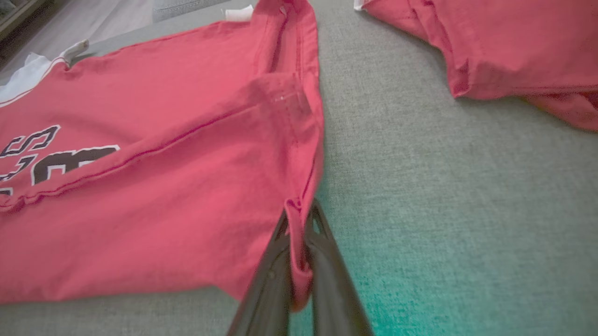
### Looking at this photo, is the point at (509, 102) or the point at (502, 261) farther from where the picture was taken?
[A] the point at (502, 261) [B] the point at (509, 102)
[B]

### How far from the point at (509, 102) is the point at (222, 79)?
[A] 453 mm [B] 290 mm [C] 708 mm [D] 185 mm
[D]

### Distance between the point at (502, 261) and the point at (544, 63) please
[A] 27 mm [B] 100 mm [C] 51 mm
[B]

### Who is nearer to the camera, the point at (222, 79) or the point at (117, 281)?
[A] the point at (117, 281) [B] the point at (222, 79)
[A]

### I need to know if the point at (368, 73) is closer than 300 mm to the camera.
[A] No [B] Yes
[B]

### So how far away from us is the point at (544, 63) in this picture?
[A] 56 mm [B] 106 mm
[B]

